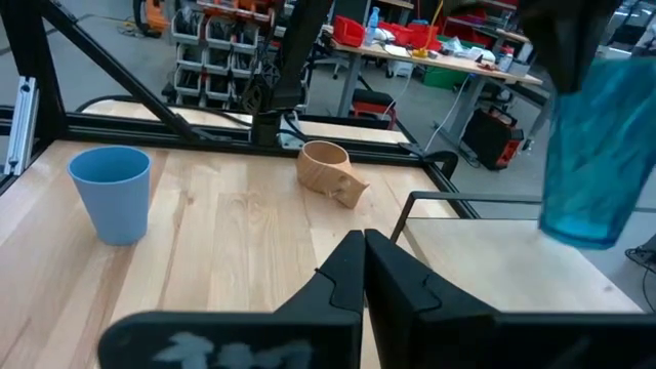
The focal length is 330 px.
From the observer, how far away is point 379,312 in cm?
8.2

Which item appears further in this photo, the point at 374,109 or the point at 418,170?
the point at 374,109

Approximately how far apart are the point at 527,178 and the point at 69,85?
3.812 m

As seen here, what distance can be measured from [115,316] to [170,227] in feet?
0.461

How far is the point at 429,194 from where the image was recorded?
0.328m

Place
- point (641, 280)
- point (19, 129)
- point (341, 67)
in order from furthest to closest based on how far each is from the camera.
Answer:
point (341, 67) > point (641, 280) > point (19, 129)

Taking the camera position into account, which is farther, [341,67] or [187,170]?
[341,67]

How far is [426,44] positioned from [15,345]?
266.3cm

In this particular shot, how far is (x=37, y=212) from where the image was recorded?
431mm

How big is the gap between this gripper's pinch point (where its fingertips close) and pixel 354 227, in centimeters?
44.0

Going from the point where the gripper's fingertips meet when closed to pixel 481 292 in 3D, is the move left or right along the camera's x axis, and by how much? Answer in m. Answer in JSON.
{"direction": "right", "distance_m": 0.117}

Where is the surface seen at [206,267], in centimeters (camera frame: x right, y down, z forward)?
(-15.6, 10.3, 41.8)

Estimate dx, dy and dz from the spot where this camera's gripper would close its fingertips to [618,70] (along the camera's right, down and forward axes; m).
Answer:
(0.204, -0.105, 0.135)

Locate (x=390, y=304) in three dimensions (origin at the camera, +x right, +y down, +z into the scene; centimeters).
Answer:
(1.3, 2.6, 7.3)

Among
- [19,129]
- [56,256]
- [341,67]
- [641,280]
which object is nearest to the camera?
[56,256]

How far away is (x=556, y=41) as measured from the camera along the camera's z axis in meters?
0.253

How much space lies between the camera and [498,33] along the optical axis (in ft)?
12.037

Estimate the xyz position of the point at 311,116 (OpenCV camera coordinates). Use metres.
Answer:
(-0.049, -0.183, 0.874)

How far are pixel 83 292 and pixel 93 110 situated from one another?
0.449m

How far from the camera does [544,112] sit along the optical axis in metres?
3.322

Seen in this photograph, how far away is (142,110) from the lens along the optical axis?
27.45 inches

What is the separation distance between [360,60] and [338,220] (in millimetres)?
2229

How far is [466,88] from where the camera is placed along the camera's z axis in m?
3.113

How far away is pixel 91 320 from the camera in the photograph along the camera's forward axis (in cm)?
33.5

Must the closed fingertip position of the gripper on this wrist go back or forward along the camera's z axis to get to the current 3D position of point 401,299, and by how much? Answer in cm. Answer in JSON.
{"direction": "back", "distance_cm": 4.5}

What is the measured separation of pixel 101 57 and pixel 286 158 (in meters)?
0.346

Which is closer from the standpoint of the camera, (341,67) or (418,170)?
(418,170)
